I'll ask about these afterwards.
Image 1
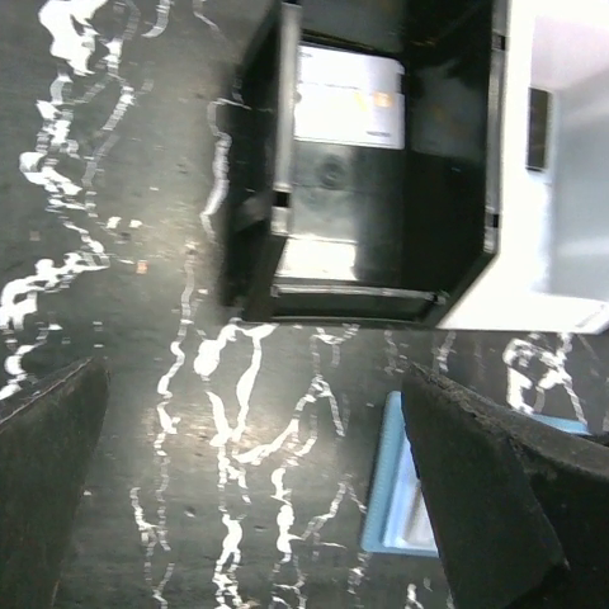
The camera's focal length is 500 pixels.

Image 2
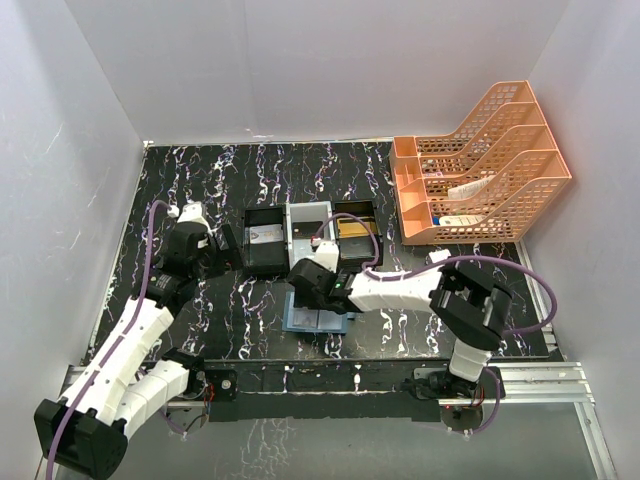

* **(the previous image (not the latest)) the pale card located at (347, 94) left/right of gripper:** Right.
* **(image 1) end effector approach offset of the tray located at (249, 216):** 4.6 inches.
